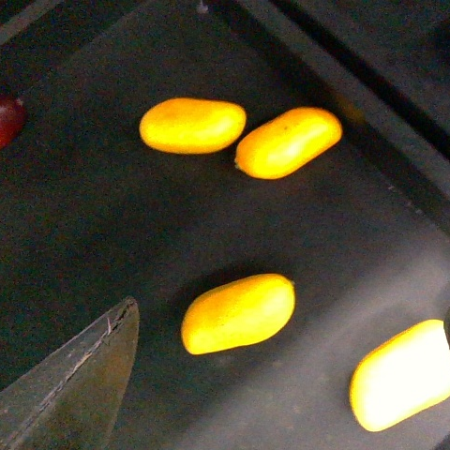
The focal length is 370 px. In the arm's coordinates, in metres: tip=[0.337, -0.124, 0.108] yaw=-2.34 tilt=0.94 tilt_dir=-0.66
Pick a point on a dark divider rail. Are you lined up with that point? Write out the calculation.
Dark divider rail: at (411, 158)
Going straight down, the gripper lands at: (309, 369)
Error right in the image ≈ 0.103 m
Error up in the image ≈ 0.181 m
Image right, in the arm's axes = (cos(yaw), sin(yaw)) = (cos(-2.34), sin(-2.34)) = (-0.696, -0.718)
Image up, in the arm's axes = (-sin(yaw), cos(yaw)) = (0.718, -0.696)
Move = error right × image right + error up × image up = 0.103 × (-0.696, -0.718) + 0.181 × (0.718, -0.696) = (0.058, -0.200) m
Target = tip + move = (0.337, -0.124) + (0.058, -0.200) = (0.395, -0.324) m
Length of the move = √(0.058² + (-0.200)²) = 0.208 m
Lined up (within 0.02 m)? 0.208 ≥ 0.02, so no
